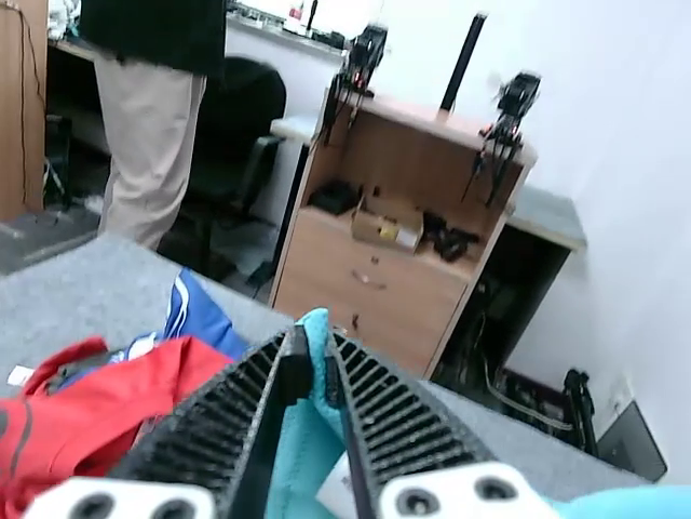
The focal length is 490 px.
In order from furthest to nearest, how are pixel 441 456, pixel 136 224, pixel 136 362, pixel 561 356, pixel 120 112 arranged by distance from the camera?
pixel 561 356 > pixel 136 224 > pixel 120 112 > pixel 136 362 > pixel 441 456

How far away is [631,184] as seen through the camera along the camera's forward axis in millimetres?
1396

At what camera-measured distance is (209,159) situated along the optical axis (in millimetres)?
1845

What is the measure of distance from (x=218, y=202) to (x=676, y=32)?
4.727 feet

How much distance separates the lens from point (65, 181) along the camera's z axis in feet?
7.127

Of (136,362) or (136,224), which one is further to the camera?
(136,224)

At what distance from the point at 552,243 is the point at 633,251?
20.9cm

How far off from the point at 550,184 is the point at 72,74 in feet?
6.646

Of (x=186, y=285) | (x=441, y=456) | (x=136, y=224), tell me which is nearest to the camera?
(x=441, y=456)

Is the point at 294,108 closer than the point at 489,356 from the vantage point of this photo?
No

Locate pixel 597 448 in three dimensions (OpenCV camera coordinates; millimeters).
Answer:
(708, 515, 1315)

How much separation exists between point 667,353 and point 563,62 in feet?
2.758

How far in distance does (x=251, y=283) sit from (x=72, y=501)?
5.782 feet

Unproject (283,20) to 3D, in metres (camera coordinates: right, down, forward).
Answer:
(-0.176, -0.840, 1.762)

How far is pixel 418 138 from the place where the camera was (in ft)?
4.224

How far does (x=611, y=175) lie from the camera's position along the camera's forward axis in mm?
1463

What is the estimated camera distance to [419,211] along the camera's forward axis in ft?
4.467

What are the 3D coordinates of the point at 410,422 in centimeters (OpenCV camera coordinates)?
(1.5, 3.1, 9.1)

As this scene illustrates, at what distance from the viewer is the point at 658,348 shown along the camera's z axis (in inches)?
47.33

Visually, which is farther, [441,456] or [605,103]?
[605,103]

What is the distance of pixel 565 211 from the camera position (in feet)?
4.714

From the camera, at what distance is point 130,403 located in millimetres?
408

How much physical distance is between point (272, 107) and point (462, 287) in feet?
3.204
